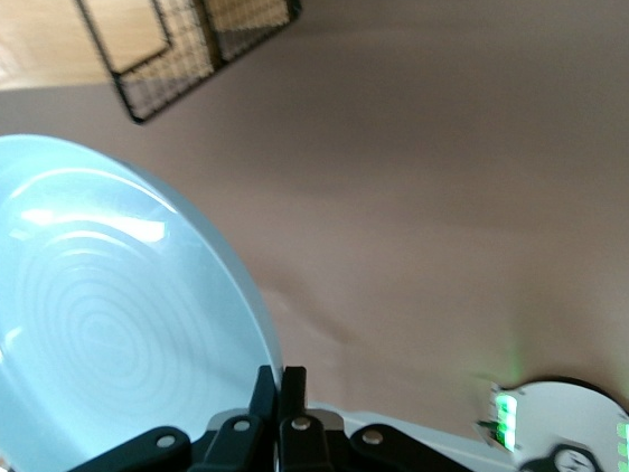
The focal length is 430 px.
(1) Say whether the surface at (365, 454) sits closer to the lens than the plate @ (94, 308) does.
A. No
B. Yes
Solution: B
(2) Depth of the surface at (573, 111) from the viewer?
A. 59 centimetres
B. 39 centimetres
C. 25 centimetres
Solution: B
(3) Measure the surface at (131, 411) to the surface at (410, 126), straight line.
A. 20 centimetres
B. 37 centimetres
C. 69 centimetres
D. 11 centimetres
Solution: B
